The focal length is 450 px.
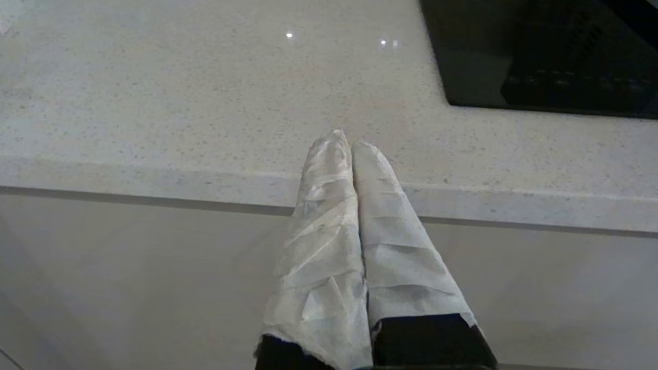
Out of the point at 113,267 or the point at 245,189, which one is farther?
the point at 113,267

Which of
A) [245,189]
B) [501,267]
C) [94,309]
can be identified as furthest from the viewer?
[94,309]

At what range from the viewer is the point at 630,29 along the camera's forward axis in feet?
1.745

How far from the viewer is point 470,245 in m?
0.422

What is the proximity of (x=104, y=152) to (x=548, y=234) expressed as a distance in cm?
39.1

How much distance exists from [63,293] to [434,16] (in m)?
0.565

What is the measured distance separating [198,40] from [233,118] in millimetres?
139

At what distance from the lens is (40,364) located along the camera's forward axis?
65.0cm

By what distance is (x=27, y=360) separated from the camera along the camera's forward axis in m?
0.626

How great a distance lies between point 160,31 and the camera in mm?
475

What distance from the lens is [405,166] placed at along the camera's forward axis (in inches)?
14.36

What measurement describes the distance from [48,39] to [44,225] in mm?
199

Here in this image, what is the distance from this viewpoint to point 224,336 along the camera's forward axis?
59.6 cm

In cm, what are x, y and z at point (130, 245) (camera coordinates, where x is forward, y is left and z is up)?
(44.3, 20.4, -6.2)

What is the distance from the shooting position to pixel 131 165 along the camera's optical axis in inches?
13.71

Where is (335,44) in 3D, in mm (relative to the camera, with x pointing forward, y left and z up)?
(482, -6, 153)

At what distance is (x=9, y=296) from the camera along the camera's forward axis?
1.779 feet

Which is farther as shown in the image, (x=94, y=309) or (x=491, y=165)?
(x=94, y=309)

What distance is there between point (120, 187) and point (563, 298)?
0.460 m

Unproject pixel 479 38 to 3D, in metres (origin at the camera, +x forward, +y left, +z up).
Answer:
(0.503, -0.168, 0.165)

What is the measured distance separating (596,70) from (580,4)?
5.79 inches

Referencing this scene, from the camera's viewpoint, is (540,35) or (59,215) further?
(540,35)

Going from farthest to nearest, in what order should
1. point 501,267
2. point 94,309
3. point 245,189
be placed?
point 94,309
point 501,267
point 245,189
